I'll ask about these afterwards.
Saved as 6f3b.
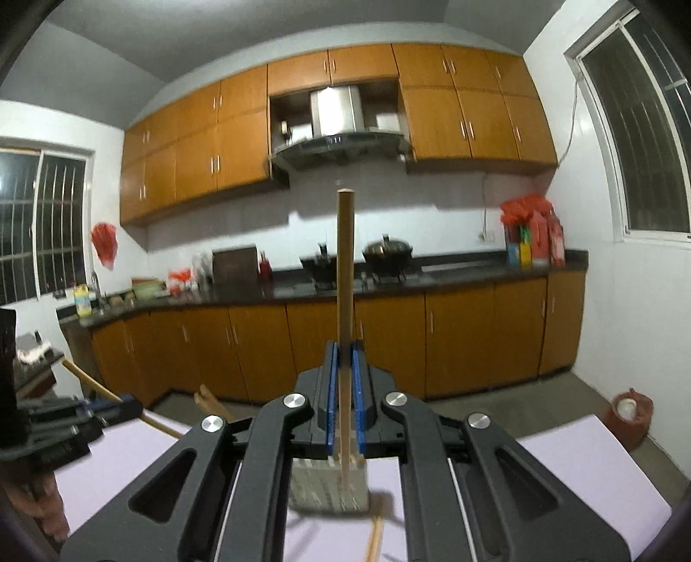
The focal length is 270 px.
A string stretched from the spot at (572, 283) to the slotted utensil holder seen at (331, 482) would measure 1.8 metres.
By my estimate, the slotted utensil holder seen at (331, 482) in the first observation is 0.3 metres from the camera.
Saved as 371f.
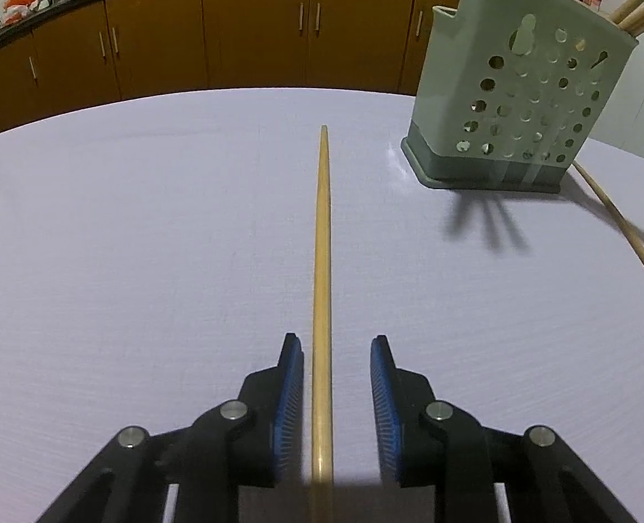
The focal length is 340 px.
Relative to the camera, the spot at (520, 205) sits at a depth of 0.2 metres.
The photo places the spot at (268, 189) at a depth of 0.2 metres.
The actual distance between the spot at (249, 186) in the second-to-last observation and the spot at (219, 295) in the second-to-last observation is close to 0.8 metres.
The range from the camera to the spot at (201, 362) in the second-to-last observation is 1.6 metres.
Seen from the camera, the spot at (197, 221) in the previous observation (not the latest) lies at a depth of 2.1 metres.
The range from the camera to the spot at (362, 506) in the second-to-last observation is 0.3 metres.
